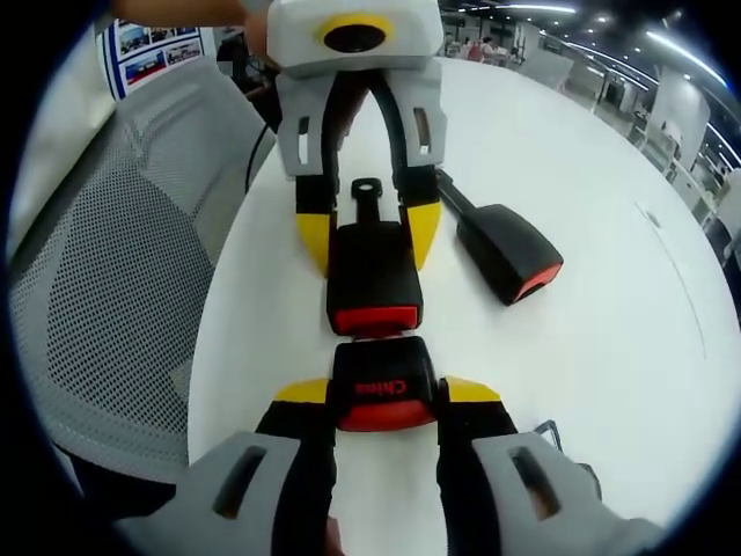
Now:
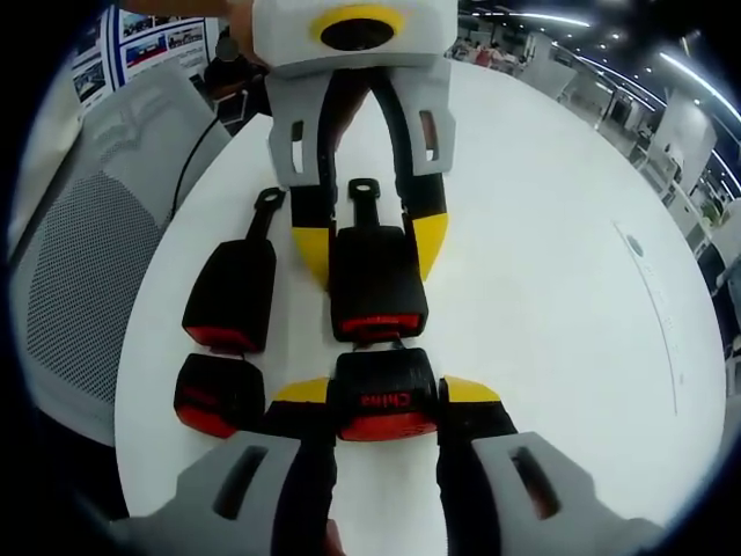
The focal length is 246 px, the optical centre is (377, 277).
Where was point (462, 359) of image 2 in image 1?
[564, 311]
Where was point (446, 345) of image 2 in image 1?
[552, 302]
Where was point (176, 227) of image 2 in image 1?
[250, 221]
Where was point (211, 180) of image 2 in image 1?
[277, 175]
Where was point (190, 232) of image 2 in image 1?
[273, 224]
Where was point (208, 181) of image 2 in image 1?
[274, 176]
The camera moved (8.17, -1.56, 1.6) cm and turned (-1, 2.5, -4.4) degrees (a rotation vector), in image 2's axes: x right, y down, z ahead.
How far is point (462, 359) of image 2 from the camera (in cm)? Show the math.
In image 1: (564, 311)
Lens distortion: too large to triangulate
Depth by eye ≈ 13.7 cm
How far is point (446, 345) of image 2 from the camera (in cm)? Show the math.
In image 1: (552, 302)
Lens distortion: too large to triangulate
Depth by eye ≈ 14.1 cm
